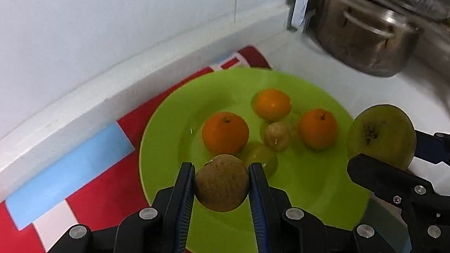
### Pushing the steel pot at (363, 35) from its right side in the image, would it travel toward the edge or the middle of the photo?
The middle.

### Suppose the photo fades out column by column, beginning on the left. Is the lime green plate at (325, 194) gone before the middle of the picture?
No.

